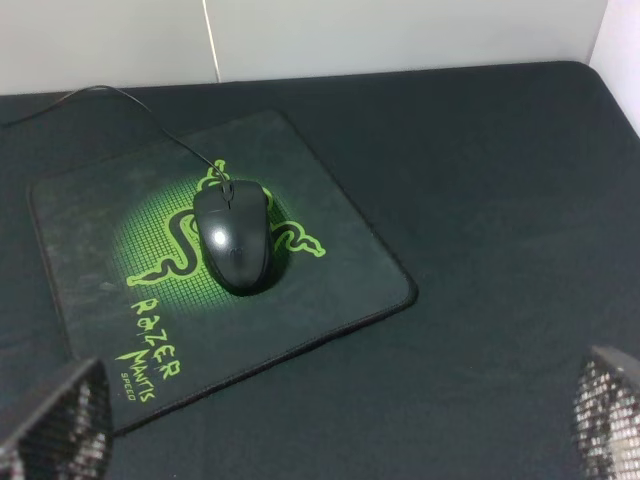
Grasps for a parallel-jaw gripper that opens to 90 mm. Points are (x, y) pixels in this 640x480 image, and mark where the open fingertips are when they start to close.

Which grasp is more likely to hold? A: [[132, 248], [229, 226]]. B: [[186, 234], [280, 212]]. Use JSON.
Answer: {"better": "B", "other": "finger_hits_object"}

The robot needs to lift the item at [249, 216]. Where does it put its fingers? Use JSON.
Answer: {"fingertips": [[186, 247], [285, 228]]}

